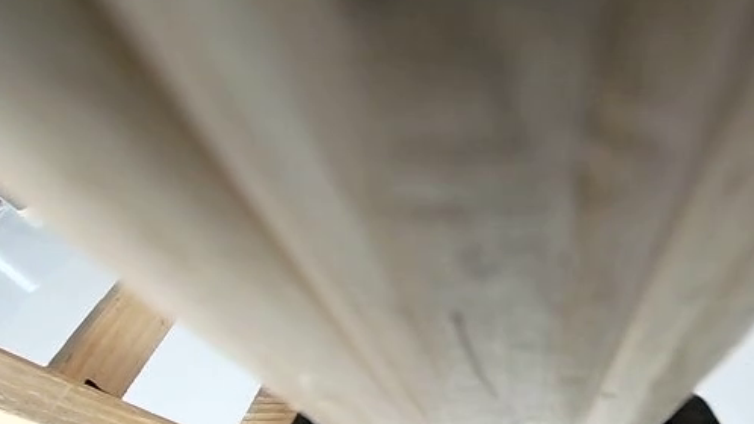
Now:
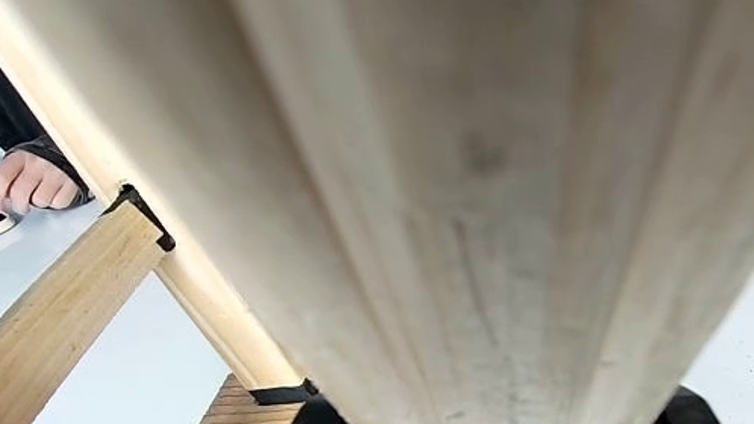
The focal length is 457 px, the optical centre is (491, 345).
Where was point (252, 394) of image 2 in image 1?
hidden
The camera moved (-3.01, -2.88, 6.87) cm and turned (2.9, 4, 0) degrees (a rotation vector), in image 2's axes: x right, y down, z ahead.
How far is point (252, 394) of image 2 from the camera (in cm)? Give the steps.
Match in image 1: hidden, so can't triangulate
Depth ≈ 24.3 cm
